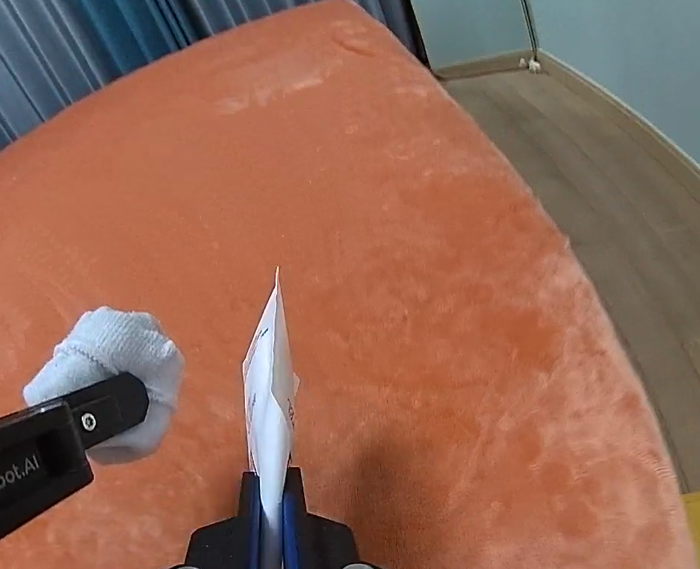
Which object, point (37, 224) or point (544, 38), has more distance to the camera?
point (544, 38)
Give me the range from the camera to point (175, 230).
around 42.3 cm
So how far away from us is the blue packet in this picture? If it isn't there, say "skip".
skip
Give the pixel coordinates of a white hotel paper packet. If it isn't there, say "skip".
(273, 393)
